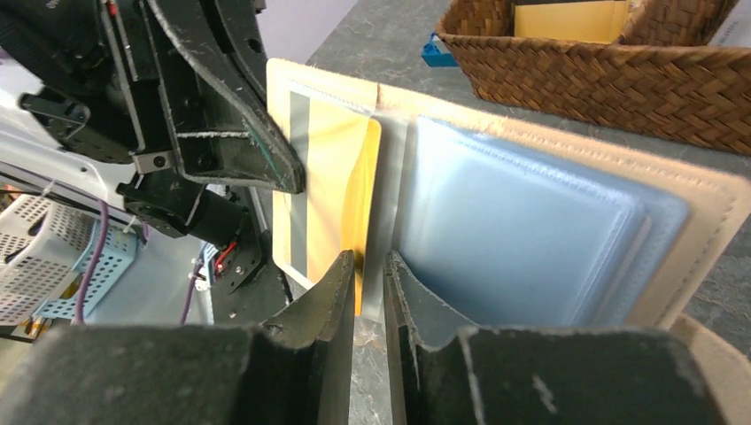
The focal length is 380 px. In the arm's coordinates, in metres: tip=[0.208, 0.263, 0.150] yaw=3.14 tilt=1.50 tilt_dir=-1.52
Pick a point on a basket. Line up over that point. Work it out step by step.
Basket: pixel (666, 88)
Where the gripper would land: (369, 256)
Error right in the picture: about 0.127 m
Error up in the picture: about 0.093 m
Picture right, in the arm's axes = (cos(yaw), sin(yaw)) = (cos(3.14), sin(3.14)) = (-1.000, 0.002)
Picture up, in the arm's axes = (-sin(yaw), cos(yaw)) = (-0.002, -1.000)
Move = error right * picture right + error up * picture up = 0.127 * (-1.000, 0.002) + 0.093 * (-0.002, -1.000) = (-0.127, -0.093) m
Target = tip + move = (0.208, 0.263) + (-0.127, -0.093) = (0.081, 0.170) m
Distance to move = sqrt((-0.127)^2 + (-0.093)^2) = 0.157 m
Lined up before moving (within 0.02 m)? 0.157 >= 0.02, so no
